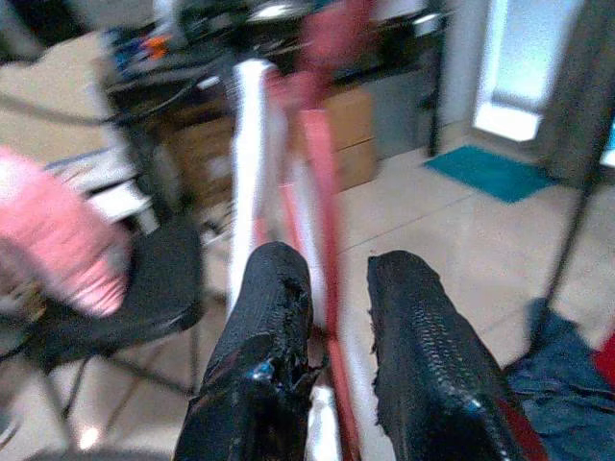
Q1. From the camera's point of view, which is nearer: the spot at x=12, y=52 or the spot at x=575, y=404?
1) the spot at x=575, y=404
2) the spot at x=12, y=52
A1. 2

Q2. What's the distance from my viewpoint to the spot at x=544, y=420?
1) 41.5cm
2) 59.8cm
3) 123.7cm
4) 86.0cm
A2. 4

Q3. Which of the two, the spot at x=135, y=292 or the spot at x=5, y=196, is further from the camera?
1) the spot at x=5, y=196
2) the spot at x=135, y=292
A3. 2

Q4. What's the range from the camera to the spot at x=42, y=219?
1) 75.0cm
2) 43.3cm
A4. 1

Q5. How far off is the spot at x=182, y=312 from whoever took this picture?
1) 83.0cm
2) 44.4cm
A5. 1

